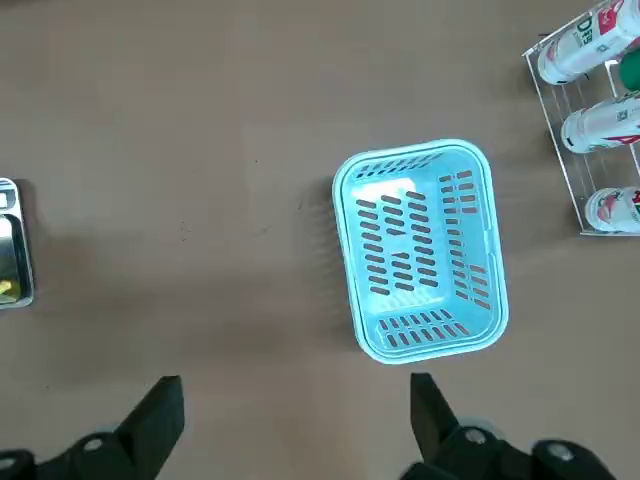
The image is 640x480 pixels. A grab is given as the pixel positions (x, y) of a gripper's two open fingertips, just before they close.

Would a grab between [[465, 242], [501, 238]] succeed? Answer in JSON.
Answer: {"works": true}

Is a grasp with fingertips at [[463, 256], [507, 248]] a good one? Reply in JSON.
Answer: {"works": true}

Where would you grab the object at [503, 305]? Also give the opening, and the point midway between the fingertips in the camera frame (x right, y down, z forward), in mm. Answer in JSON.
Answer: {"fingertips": [[329, 286], [372, 271]], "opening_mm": 62, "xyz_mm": [39, 50, 522]}

